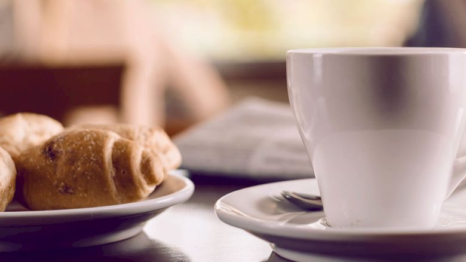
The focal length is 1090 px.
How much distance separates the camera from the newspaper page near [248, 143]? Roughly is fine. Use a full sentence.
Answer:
Seen from the camera, the newspaper page near [248, 143] lies at a depth of 29 inches.
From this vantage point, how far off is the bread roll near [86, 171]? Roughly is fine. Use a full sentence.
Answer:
From the lens, the bread roll near [86, 171] is about 19 inches away.
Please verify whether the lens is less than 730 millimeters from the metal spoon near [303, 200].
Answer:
yes
